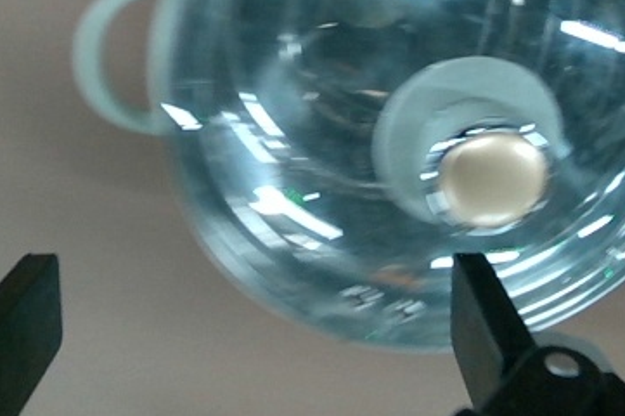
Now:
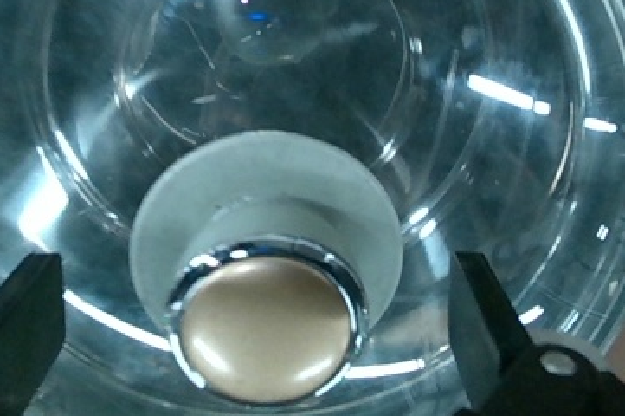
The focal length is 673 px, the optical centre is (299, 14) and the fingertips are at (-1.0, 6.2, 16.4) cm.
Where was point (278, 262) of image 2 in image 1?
[495, 135]
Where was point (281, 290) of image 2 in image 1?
[500, 152]
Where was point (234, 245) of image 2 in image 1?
[466, 127]
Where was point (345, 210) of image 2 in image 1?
[522, 105]
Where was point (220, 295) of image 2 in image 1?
[463, 160]
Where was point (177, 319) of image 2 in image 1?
[432, 183]
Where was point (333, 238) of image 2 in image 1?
[522, 120]
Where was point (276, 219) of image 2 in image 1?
[486, 110]
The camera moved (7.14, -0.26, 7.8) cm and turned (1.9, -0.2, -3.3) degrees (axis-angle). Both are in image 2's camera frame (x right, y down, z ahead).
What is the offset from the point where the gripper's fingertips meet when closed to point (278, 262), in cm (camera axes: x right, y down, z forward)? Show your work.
Match in image 1: (495, 135)
Lens distortion: small
With the camera's turn undone = (495, 135) rotated by (-1.9, 0.2, 3.3) degrees = (491, 170)
Shift in x = 491 - 278 = 213 px
Pixels from centre = 491 - 299 = 192 px
Depth = (focal length × move right - pixels from centre × move ahead) / shift = (673 × 7.14 - 192 × 7.8) / 213 = (4805.22 - 1497.6) / 213 = 3307.62 / 213 = 15.5 cm
Right of the camera = (x - centre x) × depth / focal length = (278 - 299) × 15.5 / 673 = -0.5 cm
Down from the camera = (y - centre y) × depth / focal length = (262 - 14) × 15.5 / 673 = 5.7 cm
From the fingertips = (right, down, depth) - fingertips = (-0.5, 5.7, 15.5) - (-1.0, 6.2, 16.4) = (0.5, -0.5, -0.9) cm
Between the fingers? yes
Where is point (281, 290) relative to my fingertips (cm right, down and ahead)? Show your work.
Match in image 1: (500, 152)
Lens distortion: small
With the camera's turn undone = (500, 152) rotated by (-1.9, 0.2, 3.3) degrees = (495, 187)
Shift in x = 495 - 281 = 214 px
Pixels from centre = 495 - 299 = 196 px
Depth = (focal length × move right - pixels from centre × move ahead) / shift = (673 × 7.14 - 196 × 7.8) / 214 = (4805.22 - 1528.8) / 214 = 3276.42 / 214 = 15.3 cm
Right of the camera = (x - centre x) × depth / focal length = (281 - 299) × 15.3 / 673 = -0.4 cm
Down from the camera = (y - centre y) × depth / focal length = (290 - 14) × 15.3 / 673 = 6.3 cm
From the fingertips = (right, down, depth) - fingertips = (-0.4, 6.3, 15.3) - (-1.0, 6.2, 16.4) = (0.6, 0.1, -1.1) cm
Between the fingers? yes
